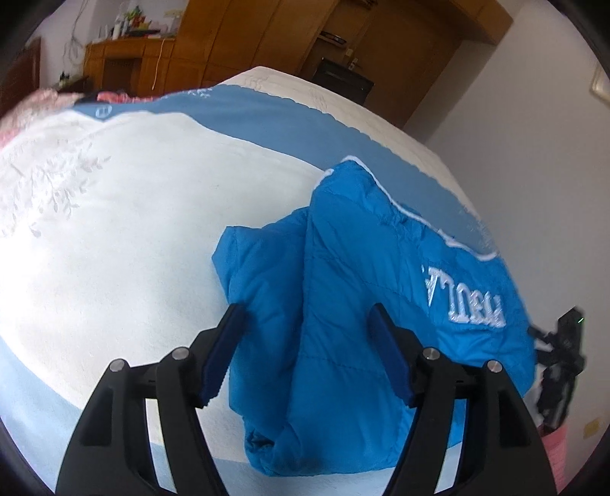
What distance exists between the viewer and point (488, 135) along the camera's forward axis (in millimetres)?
1140

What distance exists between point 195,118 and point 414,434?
384 millimetres

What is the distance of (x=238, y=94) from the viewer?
15.68 inches

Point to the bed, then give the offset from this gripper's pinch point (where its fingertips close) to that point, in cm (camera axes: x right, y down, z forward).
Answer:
(114, 228), offset (-15.8, -5.3, 1.6)

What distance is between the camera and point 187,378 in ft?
0.201

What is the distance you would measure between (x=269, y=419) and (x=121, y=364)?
69mm

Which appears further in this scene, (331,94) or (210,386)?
(331,94)

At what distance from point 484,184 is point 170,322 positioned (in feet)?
5.620

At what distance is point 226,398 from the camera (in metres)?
0.119

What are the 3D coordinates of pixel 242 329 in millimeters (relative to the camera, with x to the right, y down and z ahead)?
(-30, 38, 106)

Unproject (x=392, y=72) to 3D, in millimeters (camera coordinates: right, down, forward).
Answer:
(887, -1822, 1768)

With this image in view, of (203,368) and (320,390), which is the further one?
(320,390)

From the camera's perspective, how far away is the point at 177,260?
160 mm

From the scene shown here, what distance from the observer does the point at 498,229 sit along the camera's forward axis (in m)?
1.039

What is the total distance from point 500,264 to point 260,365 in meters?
0.457

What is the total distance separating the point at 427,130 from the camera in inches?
72.40

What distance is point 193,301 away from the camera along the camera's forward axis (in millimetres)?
149

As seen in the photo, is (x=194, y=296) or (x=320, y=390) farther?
(x=194, y=296)
